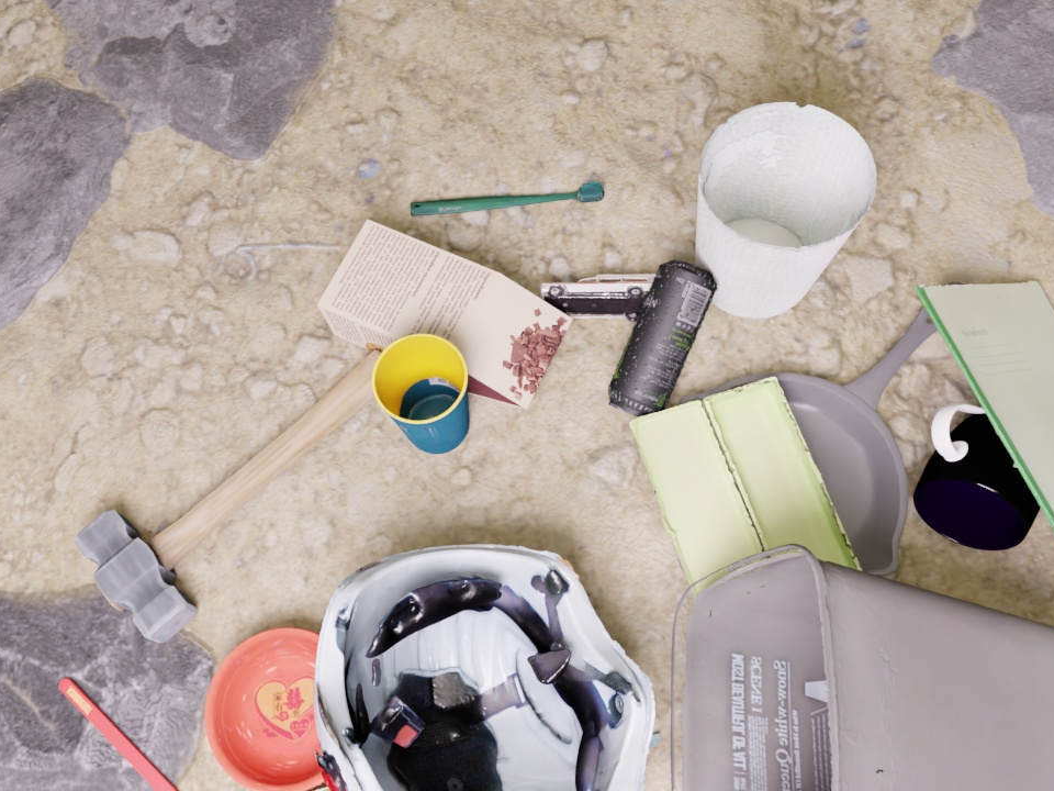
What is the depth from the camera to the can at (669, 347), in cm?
87.4
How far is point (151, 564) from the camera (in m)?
0.880
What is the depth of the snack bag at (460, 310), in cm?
91.7
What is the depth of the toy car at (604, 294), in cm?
92.5
